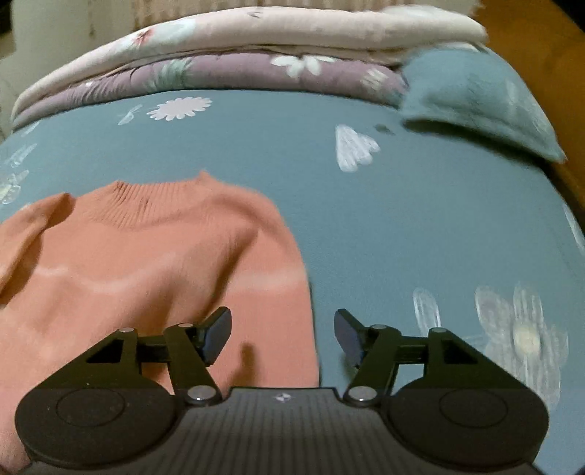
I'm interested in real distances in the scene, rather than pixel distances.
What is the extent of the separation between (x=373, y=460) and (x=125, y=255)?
0.277 m

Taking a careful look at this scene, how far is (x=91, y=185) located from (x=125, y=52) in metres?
0.539

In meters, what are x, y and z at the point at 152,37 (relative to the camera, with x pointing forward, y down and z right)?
(0.504, -0.585, -0.361)

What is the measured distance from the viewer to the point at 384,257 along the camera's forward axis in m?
0.261

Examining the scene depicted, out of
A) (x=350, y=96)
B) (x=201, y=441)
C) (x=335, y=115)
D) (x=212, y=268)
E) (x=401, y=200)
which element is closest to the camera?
(x=201, y=441)

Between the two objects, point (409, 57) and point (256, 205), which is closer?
point (256, 205)

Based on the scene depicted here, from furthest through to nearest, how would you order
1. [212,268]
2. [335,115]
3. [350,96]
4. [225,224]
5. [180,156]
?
[350,96] > [335,115] > [180,156] > [225,224] > [212,268]

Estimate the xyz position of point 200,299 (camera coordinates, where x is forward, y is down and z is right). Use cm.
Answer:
(19.4, 3.7, -6.2)

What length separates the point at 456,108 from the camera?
403mm

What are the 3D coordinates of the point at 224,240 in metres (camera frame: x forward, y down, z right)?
(0.230, -0.008, -0.051)

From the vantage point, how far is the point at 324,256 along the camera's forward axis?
0.856 feet

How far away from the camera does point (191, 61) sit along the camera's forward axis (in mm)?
555

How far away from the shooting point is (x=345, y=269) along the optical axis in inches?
9.90

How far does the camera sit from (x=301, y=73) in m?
0.539

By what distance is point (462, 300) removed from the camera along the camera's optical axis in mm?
228

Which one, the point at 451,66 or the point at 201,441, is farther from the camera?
the point at 451,66

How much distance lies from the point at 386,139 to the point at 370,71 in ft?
0.788

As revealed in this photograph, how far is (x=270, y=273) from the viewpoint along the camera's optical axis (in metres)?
0.227

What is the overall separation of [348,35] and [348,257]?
21.63 inches

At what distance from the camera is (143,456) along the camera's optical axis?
0.033 metres

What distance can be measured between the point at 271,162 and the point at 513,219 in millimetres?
382

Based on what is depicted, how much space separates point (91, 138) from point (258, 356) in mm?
594

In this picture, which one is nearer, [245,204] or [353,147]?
[245,204]
